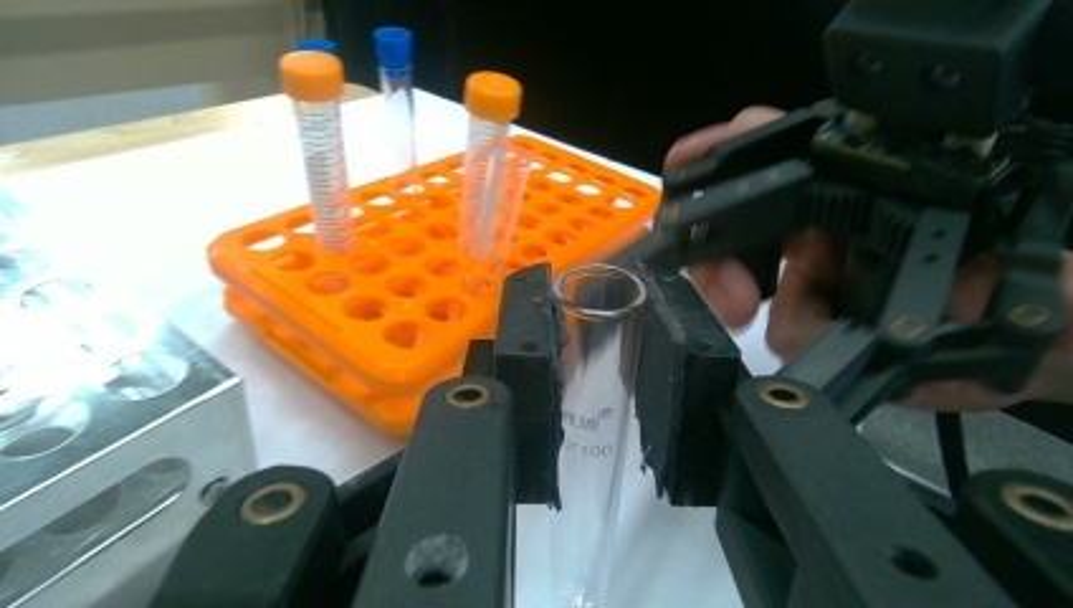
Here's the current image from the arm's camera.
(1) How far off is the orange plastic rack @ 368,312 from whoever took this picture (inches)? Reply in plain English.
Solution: In this image, the depth of the orange plastic rack @ 368,312 is roughly 8.9 in.
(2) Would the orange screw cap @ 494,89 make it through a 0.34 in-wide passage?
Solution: No
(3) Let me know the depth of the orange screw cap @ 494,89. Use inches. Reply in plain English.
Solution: The distance from the camera to the orange screw cap @ 494,89 is 8.2 in.
